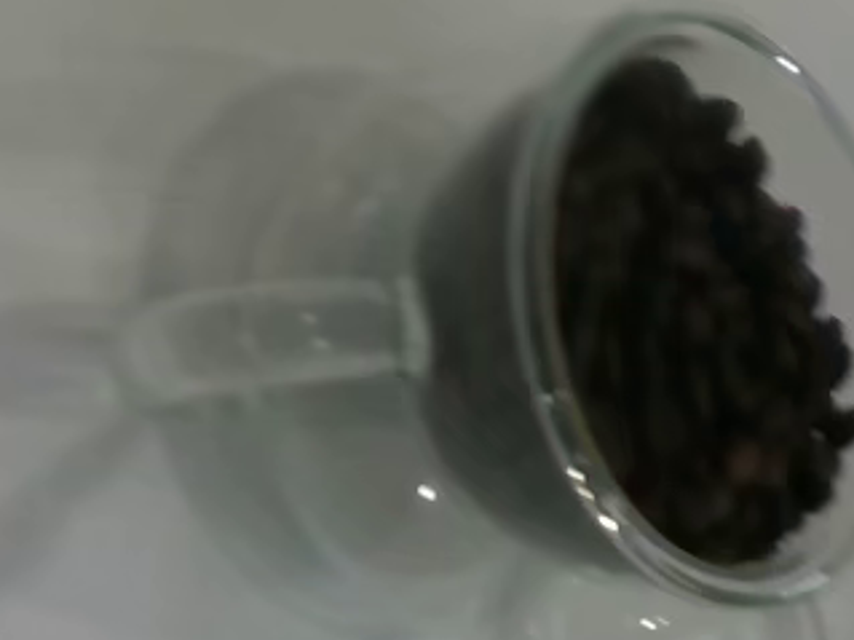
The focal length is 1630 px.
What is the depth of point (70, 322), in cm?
25.4
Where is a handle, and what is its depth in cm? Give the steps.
Pixel: (218, 344)
Opposite edges: (264, 285), (275, 386)
Size in pixels = sqrt((275 - 264)**2 + (386 - 285)**2) = 102 px
True size ~ 1.3 cm
Distance from the camera = focal length * true size / size in pixels = 1630 * 1.3 / 102 = 20.8 cm
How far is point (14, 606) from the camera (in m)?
0.245
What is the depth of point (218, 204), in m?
0.273
